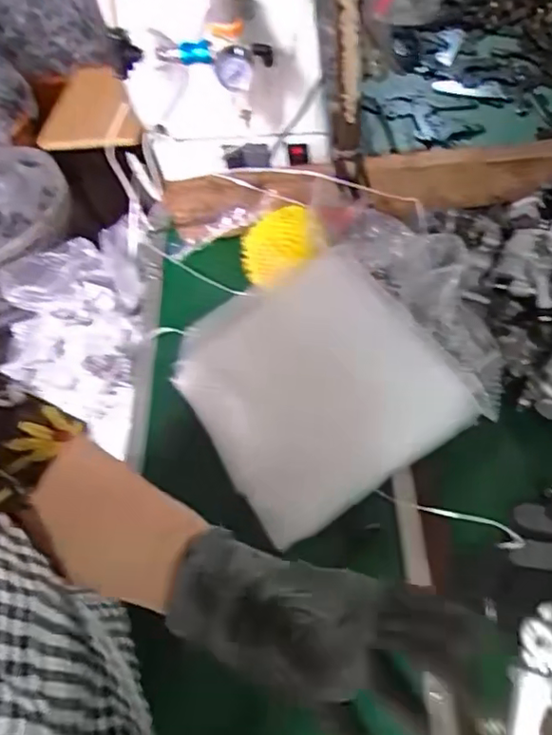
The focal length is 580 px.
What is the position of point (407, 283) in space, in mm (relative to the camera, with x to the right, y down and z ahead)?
(142, -92, 595)

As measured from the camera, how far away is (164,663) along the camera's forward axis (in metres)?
0.489

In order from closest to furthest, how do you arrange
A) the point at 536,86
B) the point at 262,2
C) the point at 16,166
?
the point at 262,2
the point at 536,86
the point at 16,166

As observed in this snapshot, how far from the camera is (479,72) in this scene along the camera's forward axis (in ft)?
3.013

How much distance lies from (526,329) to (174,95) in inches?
19.79

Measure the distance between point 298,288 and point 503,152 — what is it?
0.316m

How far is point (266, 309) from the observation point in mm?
608

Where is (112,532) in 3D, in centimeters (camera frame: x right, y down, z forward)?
(-8.6, 8.7, 33.9)

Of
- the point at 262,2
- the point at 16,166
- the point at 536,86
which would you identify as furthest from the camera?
the point at 16,166

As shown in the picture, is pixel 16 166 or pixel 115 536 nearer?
pixel 115 536

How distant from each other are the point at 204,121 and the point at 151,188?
0.191 meters

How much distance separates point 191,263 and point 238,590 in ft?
1.729

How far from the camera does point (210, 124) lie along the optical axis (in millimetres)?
729

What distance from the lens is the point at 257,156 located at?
0.739 metres

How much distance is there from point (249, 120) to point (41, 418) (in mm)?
478

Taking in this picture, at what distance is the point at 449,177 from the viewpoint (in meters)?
0.696

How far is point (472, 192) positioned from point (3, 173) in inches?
57.10

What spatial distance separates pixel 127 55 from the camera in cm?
61.7

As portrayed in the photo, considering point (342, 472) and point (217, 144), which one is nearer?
point (342, 472)

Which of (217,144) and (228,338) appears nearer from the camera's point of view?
(228,338)

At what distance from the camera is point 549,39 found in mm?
926

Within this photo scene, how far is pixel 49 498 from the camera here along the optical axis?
33.6 cm

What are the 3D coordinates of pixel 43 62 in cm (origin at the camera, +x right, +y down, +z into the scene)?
(-74.2, -100.3, 192.2)
